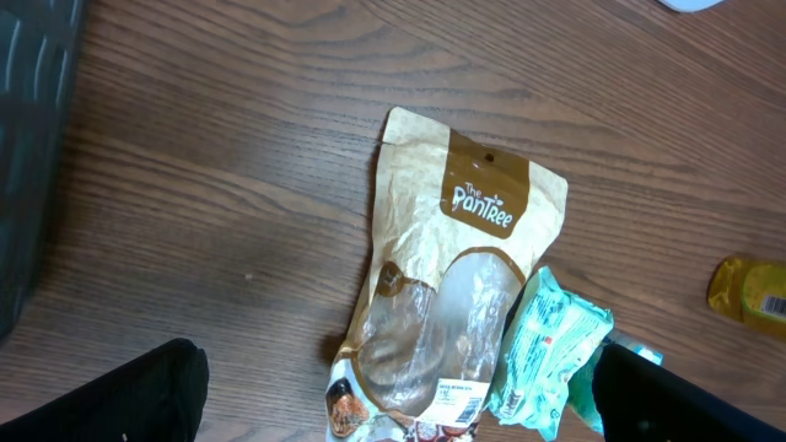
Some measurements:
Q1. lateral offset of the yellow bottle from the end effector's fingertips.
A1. right: 12.4 inches

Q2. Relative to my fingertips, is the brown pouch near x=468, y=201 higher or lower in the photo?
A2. higher

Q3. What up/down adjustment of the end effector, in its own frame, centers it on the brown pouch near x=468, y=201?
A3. down: 1.3 inches

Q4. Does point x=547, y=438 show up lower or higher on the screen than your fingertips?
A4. lower

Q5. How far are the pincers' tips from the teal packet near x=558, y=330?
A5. 9.5 inches

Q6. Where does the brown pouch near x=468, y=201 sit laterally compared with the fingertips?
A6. right: 1.9 inches

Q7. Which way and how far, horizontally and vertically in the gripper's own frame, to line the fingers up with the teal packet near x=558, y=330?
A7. right: 4.8 inches; down: 5.2 inches

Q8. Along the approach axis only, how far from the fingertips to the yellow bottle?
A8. 8.6 inches

